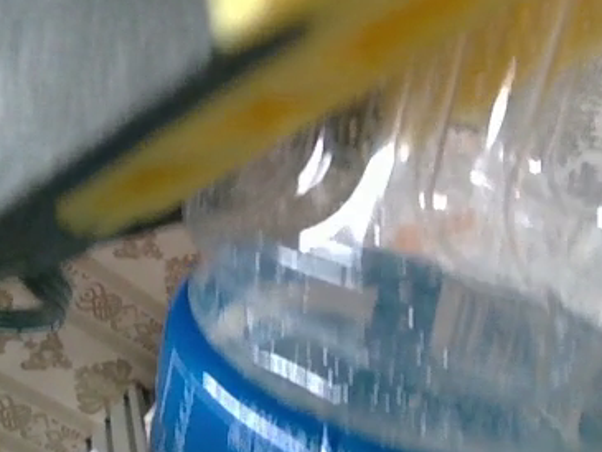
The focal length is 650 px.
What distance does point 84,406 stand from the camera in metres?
0.661

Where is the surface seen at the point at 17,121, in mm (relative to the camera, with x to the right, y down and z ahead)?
(-15, -5, 33)

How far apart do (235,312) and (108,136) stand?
0.044 m

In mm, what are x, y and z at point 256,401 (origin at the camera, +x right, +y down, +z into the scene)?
(-4, 17, 63)

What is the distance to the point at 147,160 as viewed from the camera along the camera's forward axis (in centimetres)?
3.7

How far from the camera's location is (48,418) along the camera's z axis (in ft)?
2.138

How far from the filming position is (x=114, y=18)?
0.030 meters

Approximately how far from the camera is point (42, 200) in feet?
0.118

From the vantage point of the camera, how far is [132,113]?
31 mm

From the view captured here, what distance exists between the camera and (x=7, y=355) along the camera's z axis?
24.23 inches

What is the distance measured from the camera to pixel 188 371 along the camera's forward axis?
0.224ft

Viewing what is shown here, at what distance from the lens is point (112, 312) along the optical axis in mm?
638

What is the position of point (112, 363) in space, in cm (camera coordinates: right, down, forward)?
(-18.9, 13.8, 65.6)

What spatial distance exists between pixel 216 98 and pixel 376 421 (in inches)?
1.53
